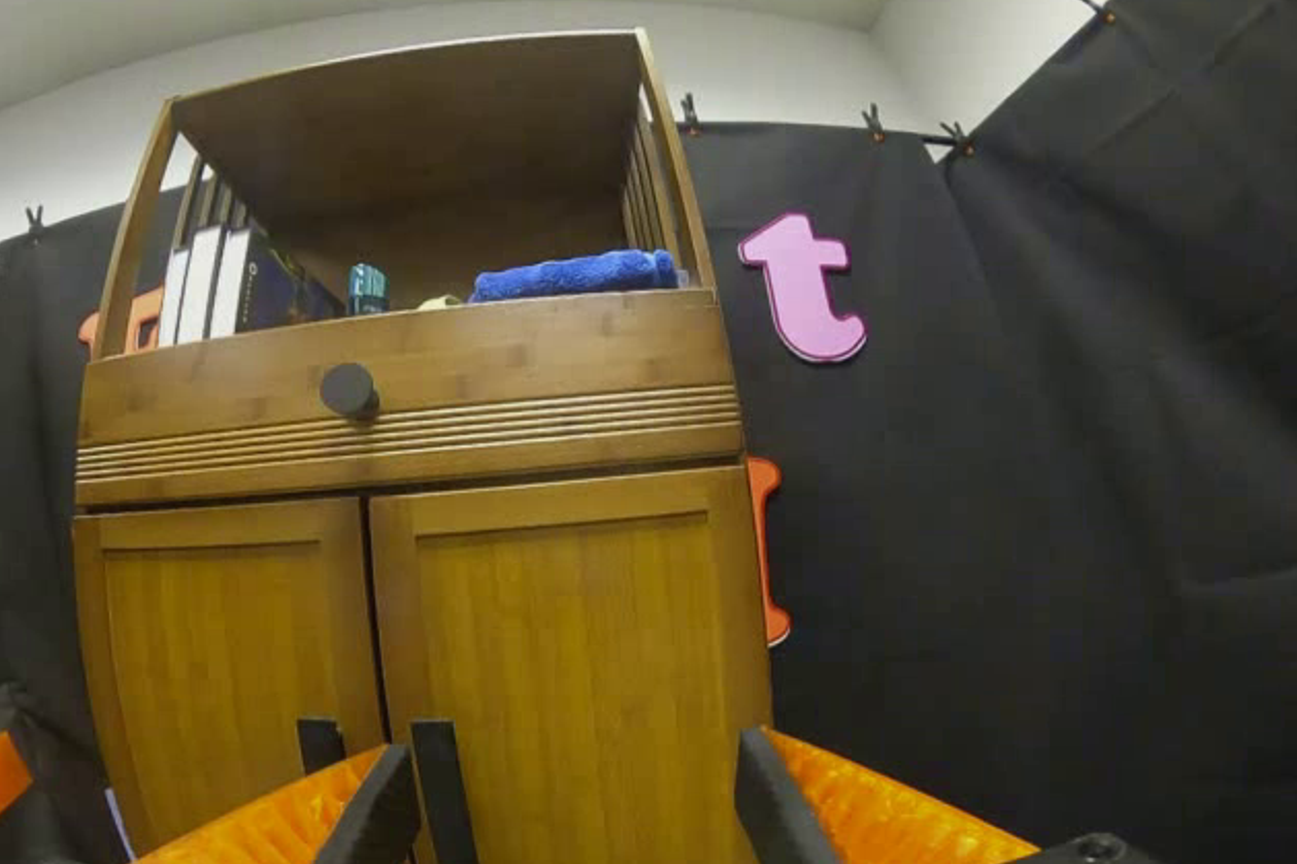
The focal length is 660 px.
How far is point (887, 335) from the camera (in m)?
1.011
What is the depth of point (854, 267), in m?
1.042
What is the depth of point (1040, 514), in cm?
93.5
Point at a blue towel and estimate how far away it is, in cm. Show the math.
Location: (623, 269)
Endpoints: (475, 282), (673, 266)
Size in the image = √((673 - 475)² + (282 - 266)²) = 199 px
True size ≈ 17.7 cm
Distance = focal length · true size / size in the image = 660 · 17.7 / 199 = 58.7 cm
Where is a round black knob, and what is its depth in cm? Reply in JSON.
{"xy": [349, 392], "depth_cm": 45.5}
